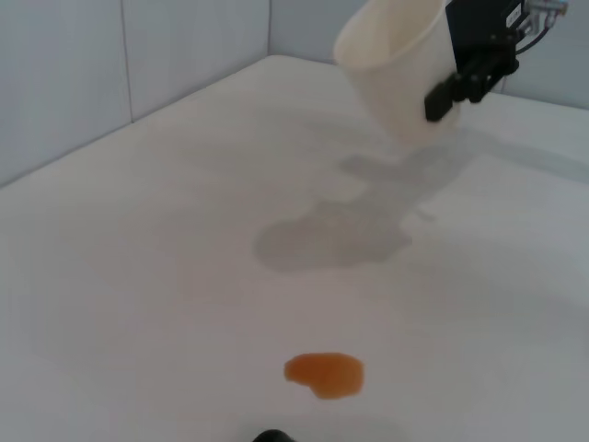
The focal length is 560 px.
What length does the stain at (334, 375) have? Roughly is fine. 5 centimetres
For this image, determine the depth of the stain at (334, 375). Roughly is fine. 35 centimetres
